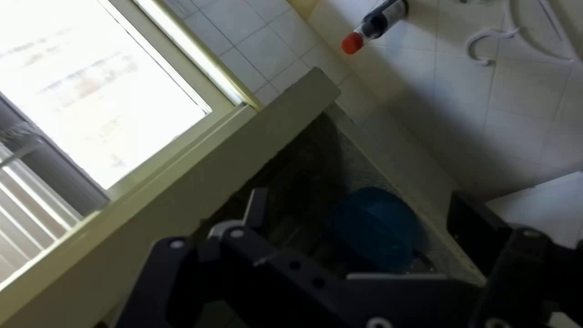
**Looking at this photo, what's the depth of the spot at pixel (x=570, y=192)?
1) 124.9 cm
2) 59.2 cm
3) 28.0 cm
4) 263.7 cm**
2)

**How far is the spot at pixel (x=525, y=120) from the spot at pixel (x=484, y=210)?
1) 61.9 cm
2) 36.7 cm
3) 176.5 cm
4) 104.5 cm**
1)

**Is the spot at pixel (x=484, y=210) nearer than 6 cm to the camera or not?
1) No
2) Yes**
1)

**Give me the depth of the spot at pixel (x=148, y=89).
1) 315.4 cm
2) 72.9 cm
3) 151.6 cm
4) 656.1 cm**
2)

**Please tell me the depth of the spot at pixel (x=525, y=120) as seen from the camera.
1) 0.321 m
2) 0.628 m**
2)

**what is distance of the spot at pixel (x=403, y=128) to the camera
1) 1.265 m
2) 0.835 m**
2)

